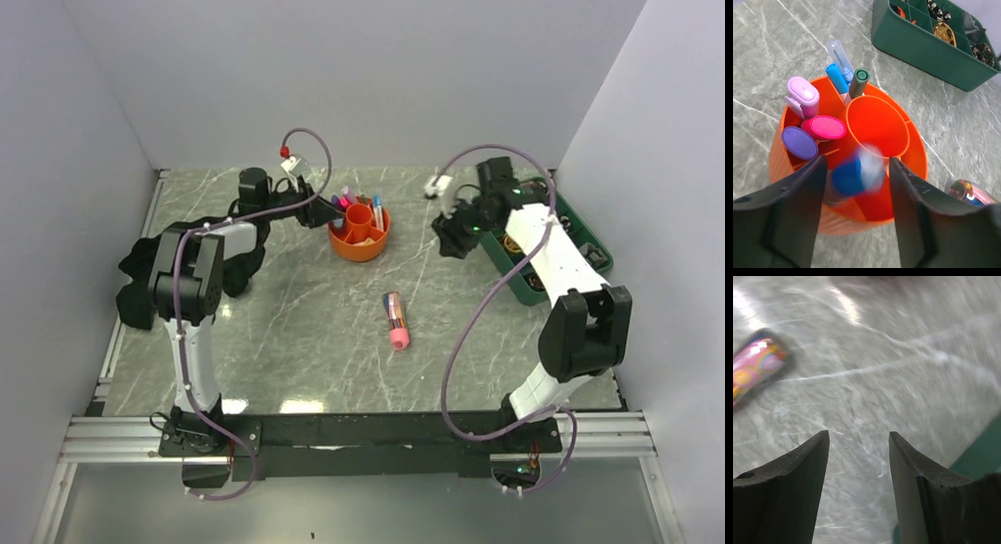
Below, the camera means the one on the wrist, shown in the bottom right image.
Does the camera see the point at (756, 422) from a shorter distance than the point at (998, 470)?
Answer: No.
How far is the point at (903, 303) from me, looking through this camera? Tell me briefly.
Answer: 276 millimetres, roughly.
Where along the depth axis is the point at (965, 453), counting from the camera? Tell me briefly.
Answer: 311 millimetres.
Could you estimate how far the point at (858, 529) is from the camera? Tell me briefly.
Answer: 343 millimetres from the camera.
What distance is the point at (842, 465) from the camera at? Tell me briefly.
Answer: It's roughly 320 millimetres from the lens.
At what distance from the camera does the point at (779, 374) appear? Tell me briefly.
Answer: About 292 millimetres.
